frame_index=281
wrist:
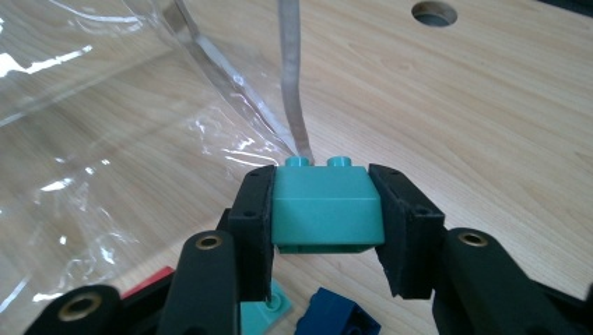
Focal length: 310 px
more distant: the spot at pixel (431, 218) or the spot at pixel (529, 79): The spot at pixel (529, 79).
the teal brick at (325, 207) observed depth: 9 centimetres.
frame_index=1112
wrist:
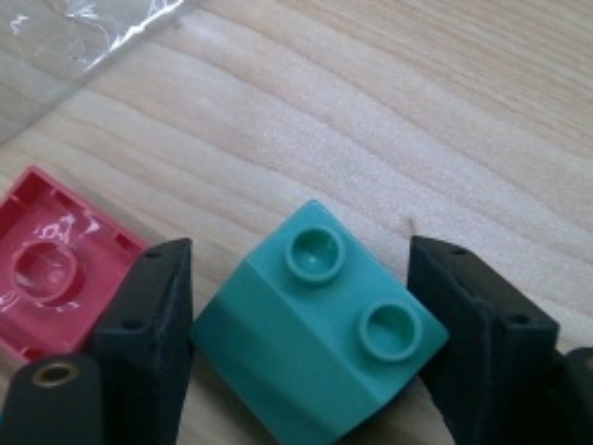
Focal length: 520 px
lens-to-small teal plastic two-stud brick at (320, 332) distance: 7 centimetres.
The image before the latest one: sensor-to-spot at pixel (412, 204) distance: 8 centimetres.
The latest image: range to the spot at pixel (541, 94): 13 centimetres.
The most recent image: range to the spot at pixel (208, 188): 12 centimetres.
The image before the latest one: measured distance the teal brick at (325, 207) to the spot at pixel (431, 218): 3 centimetres.
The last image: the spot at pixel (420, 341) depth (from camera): 7 centimetres.
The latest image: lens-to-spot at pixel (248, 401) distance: 8 centimetres.
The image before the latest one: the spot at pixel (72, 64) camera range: 31 centimetres.
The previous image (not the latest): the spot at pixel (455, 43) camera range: 31 centimetres.
